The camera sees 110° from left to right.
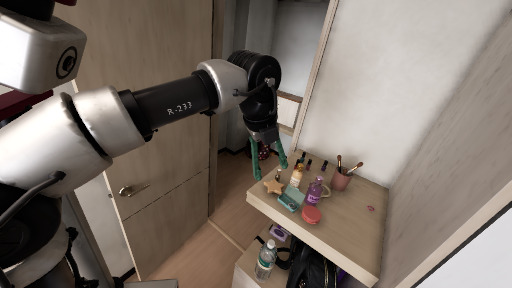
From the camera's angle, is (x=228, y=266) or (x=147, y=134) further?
(x=228, y=266)

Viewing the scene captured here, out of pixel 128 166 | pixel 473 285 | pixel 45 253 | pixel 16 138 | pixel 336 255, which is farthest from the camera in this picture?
pixel 128 166

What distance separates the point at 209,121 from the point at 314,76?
88.4cm

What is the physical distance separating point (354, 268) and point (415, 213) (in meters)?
0.227

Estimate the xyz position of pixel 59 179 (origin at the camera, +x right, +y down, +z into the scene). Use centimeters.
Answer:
(-18.2, 3.3, 16.9)

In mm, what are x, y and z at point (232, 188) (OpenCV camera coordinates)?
(-328, 621, 2551)

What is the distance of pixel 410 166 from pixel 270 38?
2.693 m

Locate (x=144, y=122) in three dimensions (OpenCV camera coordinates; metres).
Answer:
(-0.128, -0.025, 0.209)

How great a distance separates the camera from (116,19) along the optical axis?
738 mm

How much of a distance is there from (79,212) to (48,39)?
1.172 ft

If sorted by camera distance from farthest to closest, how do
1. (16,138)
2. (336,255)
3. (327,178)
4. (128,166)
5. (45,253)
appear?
1. (128,166)
2. (327,178)
3. (336,255)
4. (45,253)
5. (16,138)

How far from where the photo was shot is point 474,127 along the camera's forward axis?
0.402 metres

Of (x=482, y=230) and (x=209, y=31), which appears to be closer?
(x=482, y=230)

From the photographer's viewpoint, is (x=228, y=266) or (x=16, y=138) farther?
(x=228, y=266)

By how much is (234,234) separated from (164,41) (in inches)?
72.06

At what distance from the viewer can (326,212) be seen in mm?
670

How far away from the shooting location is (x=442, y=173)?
17.34 inches

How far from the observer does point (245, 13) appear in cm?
226.5

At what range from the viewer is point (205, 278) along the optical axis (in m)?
1.575

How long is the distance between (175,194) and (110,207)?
0.400m

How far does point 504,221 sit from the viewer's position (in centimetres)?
26.3

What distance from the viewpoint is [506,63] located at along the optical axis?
1.319 feet

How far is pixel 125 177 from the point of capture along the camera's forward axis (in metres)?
1.022
